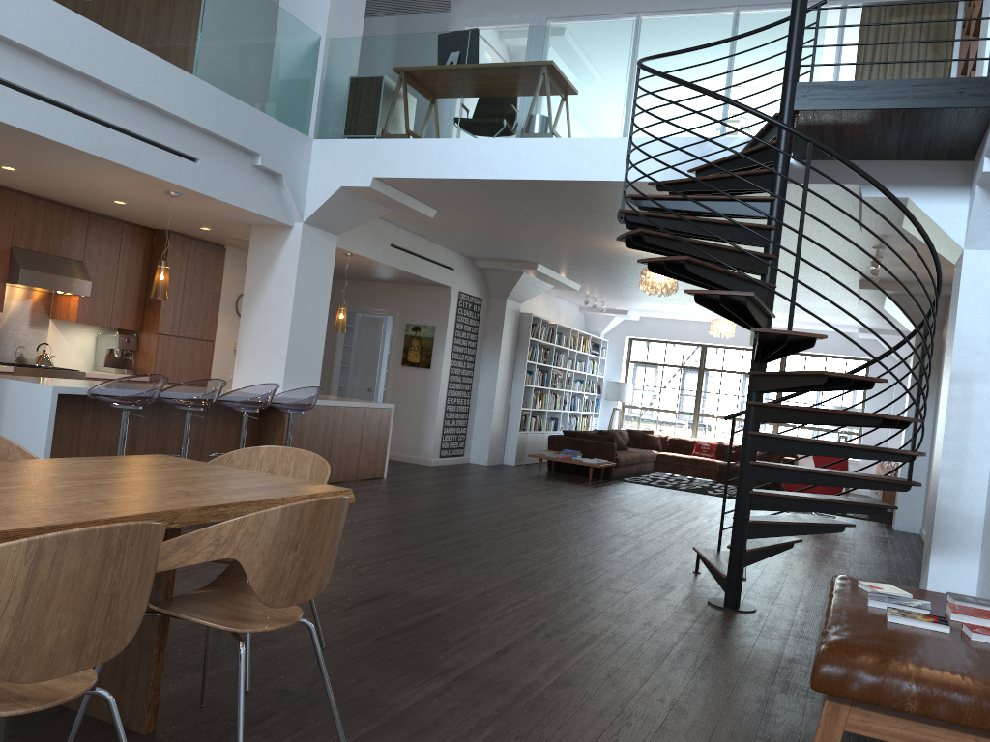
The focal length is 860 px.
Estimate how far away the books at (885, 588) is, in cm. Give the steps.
Opposite edges: (858, 585), (910, 593)
Physical size ≈ 25.2 cm
Size in pixels = √((910 − 858)² + (593 − 585)²) = 53 px
Depth = focal length × physical size ÷ size in pixels = 860 × 25.2 ÷ 53 = 408.9 cm
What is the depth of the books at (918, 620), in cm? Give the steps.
Opposite edges: (886, 613), (949, 626)
Physical size ≈ 26.0 cm
Size in pixels = √((949 − 886)² + (626 − 613)²) = 64 px
Depth = focal length × physical size ÷ size in pixels = 860 × 26.0 ÷ 64 = 349.4 cm
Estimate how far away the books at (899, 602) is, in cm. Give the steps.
Opposite edges: (867, 599), (930, 607)
Physical size ≈ 27.7 cm
Size in pixels = √((930 − 867)² + (607 − 599)²) = 64 px
Depth = focal length × physical size ÷ size in pixels = 860 × 27.7 ÷ 64 = 372.2 cm
